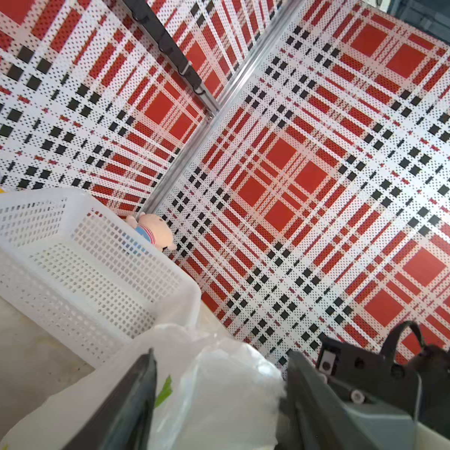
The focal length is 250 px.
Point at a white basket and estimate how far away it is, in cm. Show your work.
Pixel: (62, 258)
Edges: (36, 322), (117, 217)
Size in the image = √((117 − 36)² + (322 − 217)²) = 133 px
Actual size ≈ 24.7 cm
Depth = focal length × actual size / size in the image = 250 × 24.7 / 133 = 46.4 cm
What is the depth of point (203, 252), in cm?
86.3
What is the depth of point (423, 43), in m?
0.673
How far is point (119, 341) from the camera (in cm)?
33.4
